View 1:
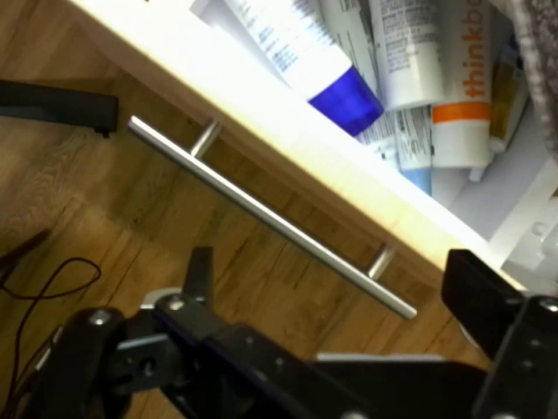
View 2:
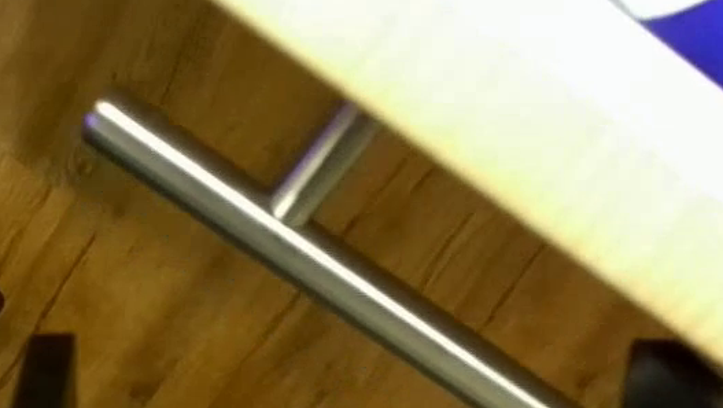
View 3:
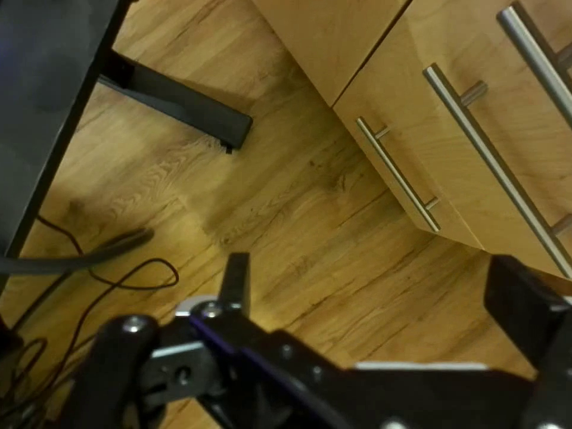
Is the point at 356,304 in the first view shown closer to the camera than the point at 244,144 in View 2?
No
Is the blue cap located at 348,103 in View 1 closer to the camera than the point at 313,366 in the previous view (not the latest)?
Yes
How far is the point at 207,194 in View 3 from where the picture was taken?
95.2cm
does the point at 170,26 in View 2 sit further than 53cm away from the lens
Yes
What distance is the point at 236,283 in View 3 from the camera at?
13.2cm
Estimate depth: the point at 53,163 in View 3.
25.3cm
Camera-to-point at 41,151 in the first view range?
87.3cm
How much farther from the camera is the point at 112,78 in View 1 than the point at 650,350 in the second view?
72.2cm
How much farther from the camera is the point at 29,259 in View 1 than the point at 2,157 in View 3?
64.2cm
